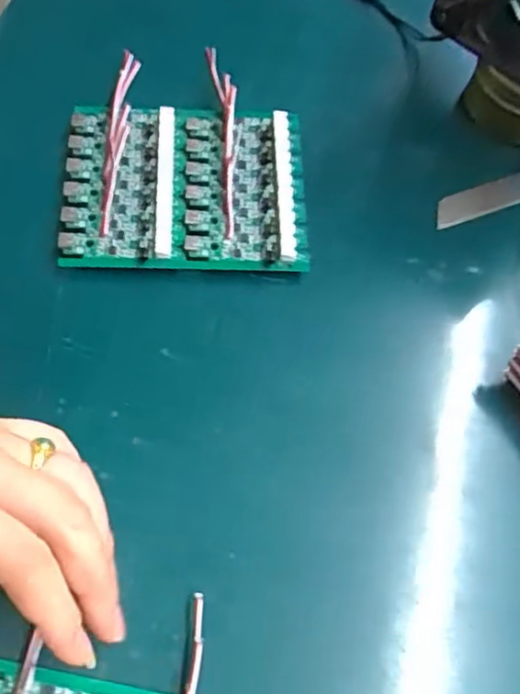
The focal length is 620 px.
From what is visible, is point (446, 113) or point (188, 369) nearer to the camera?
point (188, 369)

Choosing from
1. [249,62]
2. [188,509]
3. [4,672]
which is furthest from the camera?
[249,62]

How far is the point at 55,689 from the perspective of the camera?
223 mm

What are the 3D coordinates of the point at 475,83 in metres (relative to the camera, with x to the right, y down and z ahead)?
(0.120, -0.147, 0.378)

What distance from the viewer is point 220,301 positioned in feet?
1.033

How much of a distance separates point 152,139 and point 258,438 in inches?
6.84

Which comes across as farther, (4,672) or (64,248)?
(64,248)

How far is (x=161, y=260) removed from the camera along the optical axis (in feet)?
1.021

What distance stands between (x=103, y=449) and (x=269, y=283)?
0.120 meters

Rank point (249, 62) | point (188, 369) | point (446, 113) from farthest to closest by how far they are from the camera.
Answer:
1. point (249, 62)
2. point (446, 113)
3. point (188, 369)

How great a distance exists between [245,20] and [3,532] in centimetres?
43.6

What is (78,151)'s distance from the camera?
1.103 feet

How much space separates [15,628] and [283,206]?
23.6cm

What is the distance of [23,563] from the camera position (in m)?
0.195

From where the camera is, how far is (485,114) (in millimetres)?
378

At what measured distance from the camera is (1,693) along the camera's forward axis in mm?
220

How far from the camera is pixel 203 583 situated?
0.249 meters

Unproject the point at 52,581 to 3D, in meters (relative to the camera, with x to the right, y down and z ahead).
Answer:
(-0.070, 0.080, 0.198)

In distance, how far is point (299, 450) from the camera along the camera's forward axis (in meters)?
0.292

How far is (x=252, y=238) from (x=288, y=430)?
0.100 meters

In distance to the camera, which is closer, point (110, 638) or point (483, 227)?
point (110, 638)

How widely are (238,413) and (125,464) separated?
60mm

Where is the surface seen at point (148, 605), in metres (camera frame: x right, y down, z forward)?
(-0.046, 0.107, 0.244)
